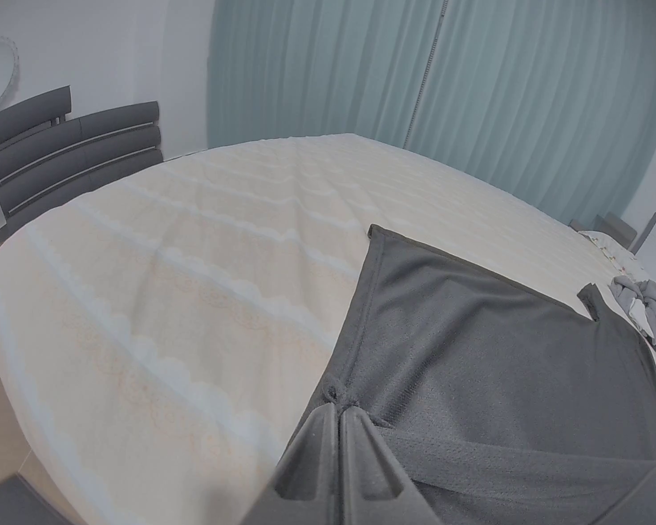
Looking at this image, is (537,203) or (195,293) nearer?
(195,293)

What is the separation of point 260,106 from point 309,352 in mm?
1927

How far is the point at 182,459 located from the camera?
0.240ft

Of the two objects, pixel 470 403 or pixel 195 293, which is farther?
pixel 195 293

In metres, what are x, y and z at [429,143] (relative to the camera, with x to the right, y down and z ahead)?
(0.608, -0.745, 1.283)

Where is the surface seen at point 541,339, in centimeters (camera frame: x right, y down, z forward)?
(20.8, 6.9, 16.4)

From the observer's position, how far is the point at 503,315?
0.181 meters

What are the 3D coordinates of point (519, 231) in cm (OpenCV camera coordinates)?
(45.7, -8.8, 45.5)

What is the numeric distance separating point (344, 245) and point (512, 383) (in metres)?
0.193

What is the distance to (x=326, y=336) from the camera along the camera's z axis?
0.145 metres

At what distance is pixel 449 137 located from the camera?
1.220 m

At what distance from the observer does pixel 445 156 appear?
1287 mm

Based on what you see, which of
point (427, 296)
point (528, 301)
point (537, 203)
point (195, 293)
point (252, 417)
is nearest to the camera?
point (252, 417)

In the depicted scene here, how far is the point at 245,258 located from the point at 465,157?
1.532 meters

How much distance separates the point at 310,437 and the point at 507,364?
0.530ft

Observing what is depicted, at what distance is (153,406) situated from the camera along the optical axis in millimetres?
88

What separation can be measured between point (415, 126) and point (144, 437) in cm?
161.8

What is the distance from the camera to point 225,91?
155.9 centimetres

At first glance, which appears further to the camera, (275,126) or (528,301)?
(275,126)

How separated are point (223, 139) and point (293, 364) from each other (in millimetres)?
2185

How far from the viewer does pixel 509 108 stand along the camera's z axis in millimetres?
994

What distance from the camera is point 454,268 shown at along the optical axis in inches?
9.13

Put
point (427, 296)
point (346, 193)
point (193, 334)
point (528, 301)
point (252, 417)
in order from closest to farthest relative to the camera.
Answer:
point (252, 417) < point (193, 334) < point (427, 296) < point (528, 301) < point (346, 193)
